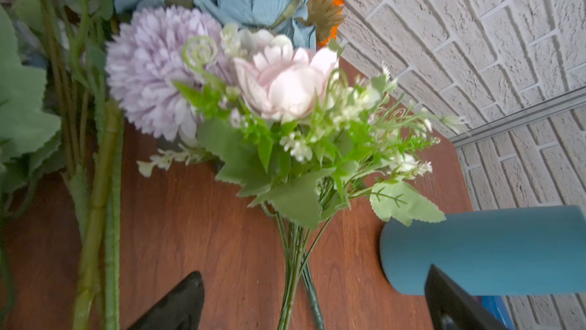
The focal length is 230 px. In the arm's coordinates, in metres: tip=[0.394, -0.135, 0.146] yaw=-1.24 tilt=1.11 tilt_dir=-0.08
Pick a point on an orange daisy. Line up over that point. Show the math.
Orange daisy: pixel (325, 2)
Going straight down, the gripper lands at: (209, 284)
Offset right in the picture ≈ 0.053 m
Offset up in the picture ≈ 0.300 m
Picture right, in the arm's axes = (cos(yaw), sin(yaw)) = (cos(-1.24), sin(-1.24)) = (0.325, -0.946)
Picture up, in the arm's axes = (-sin(yaw), cos(yaw)) = (0.946, 0.325)
Move = offset right × picture right + offset up × picture up = 0.053 × (0.325, -0.946) + 0.300 × (0.946, 0.325) = (0.301, 0.047) m
Target = tip + move = (0.394, -0.135) + (0.301, 0.047) = (0.695, -0.088) m
Length of the move = √(0.301² + 0.047²) = 0.305 m
Lined up before moving (within 0.02 m)? 0.305 ≥ 0.02, so no
